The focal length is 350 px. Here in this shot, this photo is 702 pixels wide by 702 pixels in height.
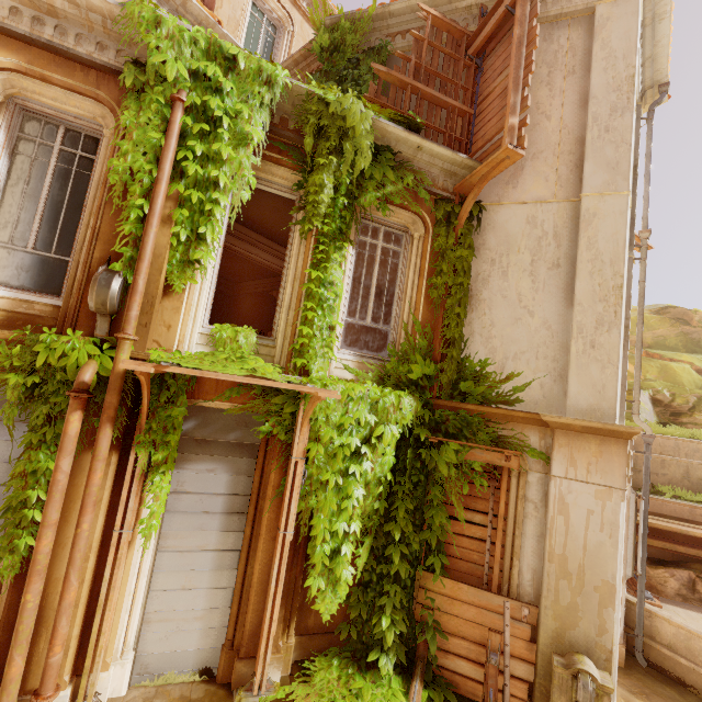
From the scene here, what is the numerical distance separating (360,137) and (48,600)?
304 inches

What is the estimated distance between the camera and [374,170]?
241 inches

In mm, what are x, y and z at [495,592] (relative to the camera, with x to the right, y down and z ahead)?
(2291, 3841, 5574)

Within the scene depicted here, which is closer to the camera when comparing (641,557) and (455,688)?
(455,688)

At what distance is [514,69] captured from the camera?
5816mm

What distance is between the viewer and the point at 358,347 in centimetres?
1316

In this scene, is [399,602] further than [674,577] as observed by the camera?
No

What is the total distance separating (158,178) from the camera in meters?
4.62

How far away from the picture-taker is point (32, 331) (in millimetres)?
4668

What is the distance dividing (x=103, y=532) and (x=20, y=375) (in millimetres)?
2256

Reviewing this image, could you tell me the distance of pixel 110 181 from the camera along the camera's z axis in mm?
4578

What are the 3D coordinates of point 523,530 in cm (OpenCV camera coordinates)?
(276, 287, 562)

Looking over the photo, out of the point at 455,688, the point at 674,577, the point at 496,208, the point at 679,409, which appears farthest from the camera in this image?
the point at 679,409

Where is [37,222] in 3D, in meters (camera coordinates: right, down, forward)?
(-4.44, -1.83, 4.98)

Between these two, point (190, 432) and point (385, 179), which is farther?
point (385, 179)

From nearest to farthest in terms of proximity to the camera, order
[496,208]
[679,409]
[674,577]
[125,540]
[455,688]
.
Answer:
[125,540] < [455,688] < [496,208] < [674,577] < [679,409]

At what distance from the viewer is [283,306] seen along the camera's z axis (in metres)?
5.95

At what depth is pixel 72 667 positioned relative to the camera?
172 inches

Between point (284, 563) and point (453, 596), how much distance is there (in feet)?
9.30

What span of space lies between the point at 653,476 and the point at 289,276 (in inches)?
431

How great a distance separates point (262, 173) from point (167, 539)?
19.3 feet

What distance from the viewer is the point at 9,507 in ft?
13.7

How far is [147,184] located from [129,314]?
1.75 meters
